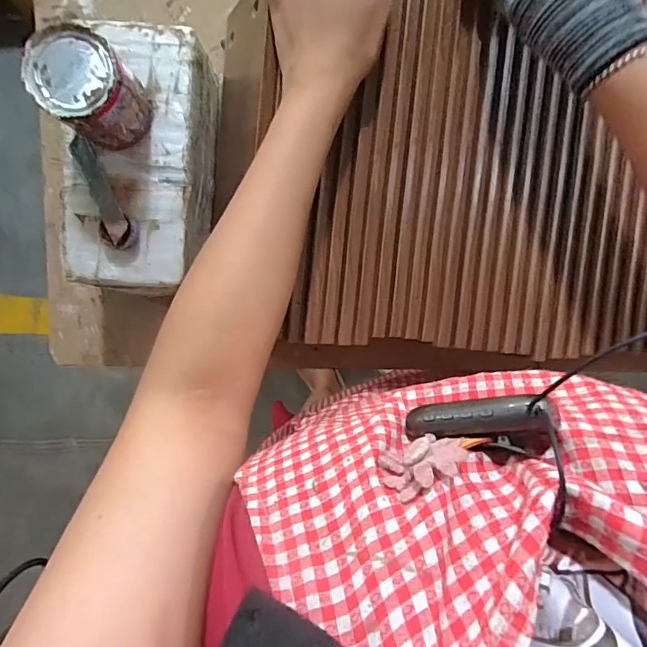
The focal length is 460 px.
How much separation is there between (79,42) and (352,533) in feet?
1.19

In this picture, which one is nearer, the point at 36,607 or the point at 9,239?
the point at 36,607

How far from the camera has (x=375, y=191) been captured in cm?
38.5

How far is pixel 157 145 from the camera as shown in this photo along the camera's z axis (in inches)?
15.48

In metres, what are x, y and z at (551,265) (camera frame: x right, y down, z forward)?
(0.193, -0.050, 0.388)

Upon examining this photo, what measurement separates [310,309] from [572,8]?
27.4 cm

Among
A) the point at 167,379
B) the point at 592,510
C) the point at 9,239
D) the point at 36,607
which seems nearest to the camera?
the point at 592,510

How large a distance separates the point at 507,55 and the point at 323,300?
0.25m

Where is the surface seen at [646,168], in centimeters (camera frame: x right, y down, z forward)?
(20.9, -10.0, 29.6)

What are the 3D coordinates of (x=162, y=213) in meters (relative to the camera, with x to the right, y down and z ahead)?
(-0.139, -0.095, 0.395)

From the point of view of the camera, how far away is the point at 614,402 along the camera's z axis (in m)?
0.21

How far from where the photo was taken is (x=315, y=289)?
393 mm

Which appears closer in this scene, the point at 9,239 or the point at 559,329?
the point at 559,329

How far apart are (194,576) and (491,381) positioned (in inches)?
6.86

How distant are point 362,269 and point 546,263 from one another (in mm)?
156

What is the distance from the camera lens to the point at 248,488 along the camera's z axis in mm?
214

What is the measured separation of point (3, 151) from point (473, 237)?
1.72 meters

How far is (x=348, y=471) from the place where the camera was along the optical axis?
0.20m

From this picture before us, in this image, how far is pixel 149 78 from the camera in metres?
0.39

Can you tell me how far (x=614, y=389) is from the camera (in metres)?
0.23

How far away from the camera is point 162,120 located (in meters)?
0.39

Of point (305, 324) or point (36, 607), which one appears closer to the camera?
point (36, 607)

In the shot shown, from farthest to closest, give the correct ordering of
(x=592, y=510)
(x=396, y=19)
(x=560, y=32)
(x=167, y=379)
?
1. (x=396, y=19)
2. (x=560, y=32)
3. (x=167, y=379)
4. (x=592, y=510)
